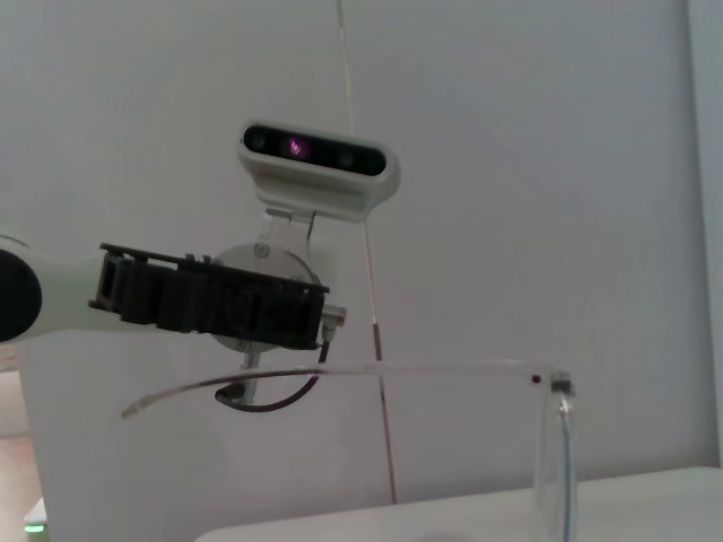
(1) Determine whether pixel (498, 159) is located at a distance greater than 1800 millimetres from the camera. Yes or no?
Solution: no
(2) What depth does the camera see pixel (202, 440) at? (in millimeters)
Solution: 778 millimetres
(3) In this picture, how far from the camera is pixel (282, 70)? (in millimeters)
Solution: 744 millimetres
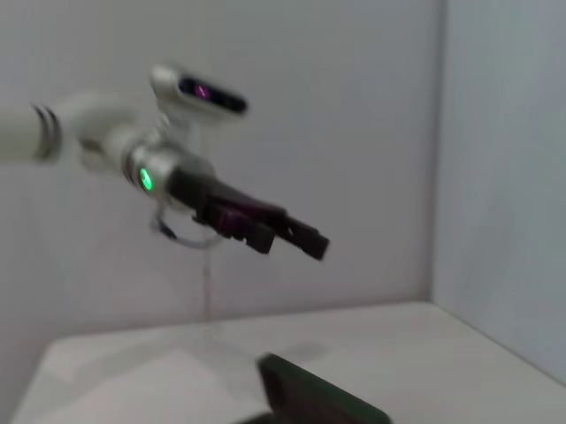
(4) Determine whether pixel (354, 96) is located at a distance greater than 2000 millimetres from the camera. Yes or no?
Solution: no
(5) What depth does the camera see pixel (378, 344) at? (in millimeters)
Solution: 732 millimetres
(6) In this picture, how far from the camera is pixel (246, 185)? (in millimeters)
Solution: 838 millimetres
